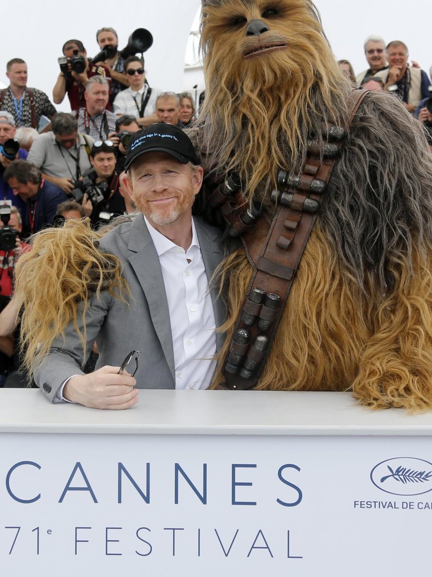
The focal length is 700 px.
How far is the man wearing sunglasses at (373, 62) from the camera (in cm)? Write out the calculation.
Edges: (373, 35), (361, 86)
Actual size: about 36.8 cm
Size in the image = sqrt((373 - 361)^2 + (86 - 35)^2) = 52 px
Depth = focal length * actual size / size in the image = 700 * 36.8 / 52 = 495.4 cm
